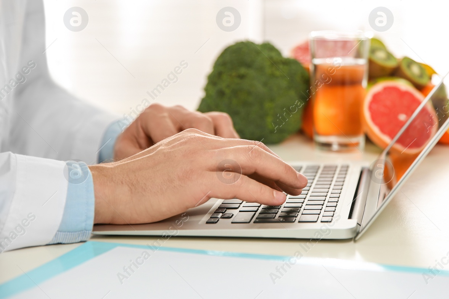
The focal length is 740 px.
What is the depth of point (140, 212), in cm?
58.8
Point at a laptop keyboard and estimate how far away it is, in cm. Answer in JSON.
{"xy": [293, 205], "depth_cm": 61.8}
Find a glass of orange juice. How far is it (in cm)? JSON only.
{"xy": [338, 87], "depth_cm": 85.2}
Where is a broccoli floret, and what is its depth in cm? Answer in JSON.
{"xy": [257, 91], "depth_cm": 85.8}
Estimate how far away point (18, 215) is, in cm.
56.8
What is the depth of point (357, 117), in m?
0.857
